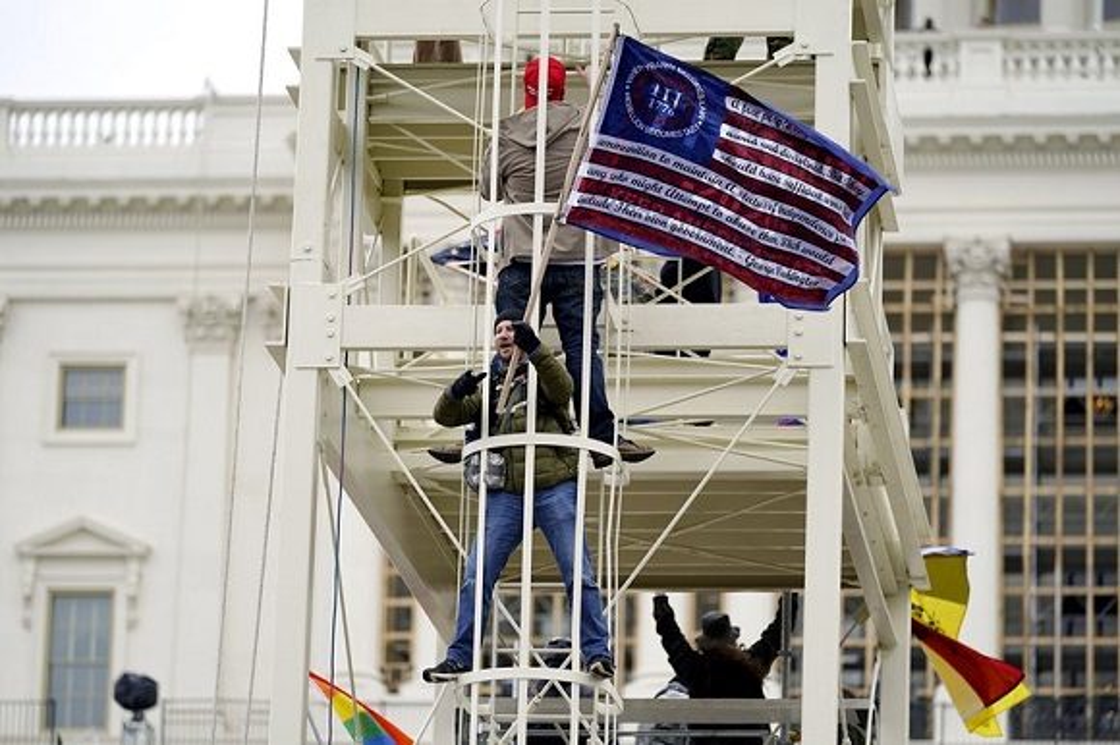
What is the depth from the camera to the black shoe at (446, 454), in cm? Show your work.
Edges: (427, 453), (462, 453)
True size parallel to the image plane ≈ 18.6 cm
Size in the image = 462 - 427 = 35 px
Focal length ≈ 4090 px
Distance from the camera = focal length × true size / size in the image = 4090 × 18.6 / 35 = 2173.5 cm
